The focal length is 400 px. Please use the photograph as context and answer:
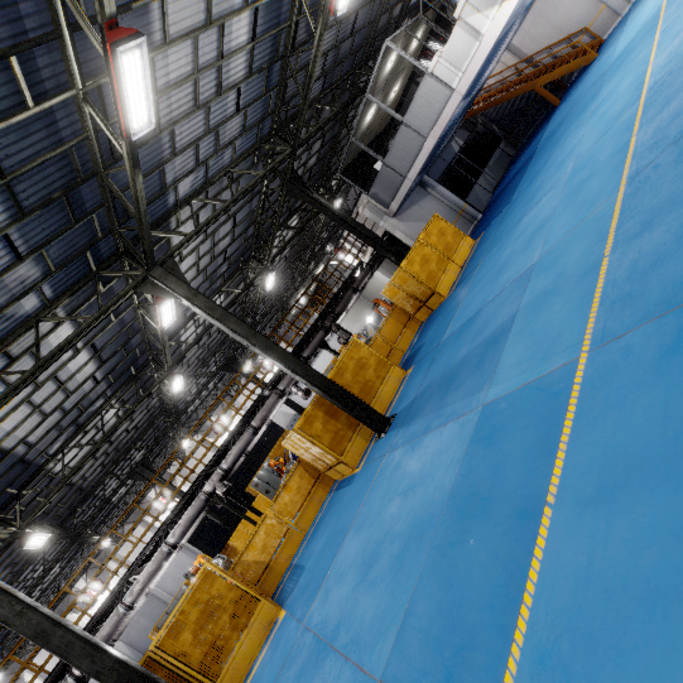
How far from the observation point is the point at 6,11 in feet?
20.4

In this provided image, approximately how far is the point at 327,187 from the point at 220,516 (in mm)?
22107

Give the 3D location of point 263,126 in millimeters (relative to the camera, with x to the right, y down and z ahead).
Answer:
(-2797, -7738, 15058)

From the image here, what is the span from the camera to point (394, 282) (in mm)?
17077

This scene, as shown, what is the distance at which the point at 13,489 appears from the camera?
14507 millimetres

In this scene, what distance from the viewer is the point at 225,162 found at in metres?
14.2

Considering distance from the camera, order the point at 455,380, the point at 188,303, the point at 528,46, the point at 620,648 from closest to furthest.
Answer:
the point at 620,648
the point at 455,380
the point at 188,303
the point at 528,46

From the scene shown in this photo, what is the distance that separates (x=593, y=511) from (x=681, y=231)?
138 inches

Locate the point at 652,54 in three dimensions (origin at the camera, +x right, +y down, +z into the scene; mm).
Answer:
(8081, -7420, 10520)

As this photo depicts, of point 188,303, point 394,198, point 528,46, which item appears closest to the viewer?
point 188,303

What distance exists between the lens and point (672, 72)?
824 centimetres

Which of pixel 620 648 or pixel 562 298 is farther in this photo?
pixel 562 298

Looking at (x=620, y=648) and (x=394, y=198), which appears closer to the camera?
(x=620, y=648)

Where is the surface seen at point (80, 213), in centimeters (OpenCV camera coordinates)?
(-604, -294, 972)

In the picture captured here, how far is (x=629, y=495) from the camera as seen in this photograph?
303 centimetres

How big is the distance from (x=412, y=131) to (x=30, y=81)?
517 inches

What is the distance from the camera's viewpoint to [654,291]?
4335 mm

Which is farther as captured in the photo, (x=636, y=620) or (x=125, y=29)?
(x=125, y=29)

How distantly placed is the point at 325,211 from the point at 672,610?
16489 millimetres

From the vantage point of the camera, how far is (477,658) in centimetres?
338

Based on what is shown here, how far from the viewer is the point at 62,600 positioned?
30806 millimetres

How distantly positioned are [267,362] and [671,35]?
126 feet

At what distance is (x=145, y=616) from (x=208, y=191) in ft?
112
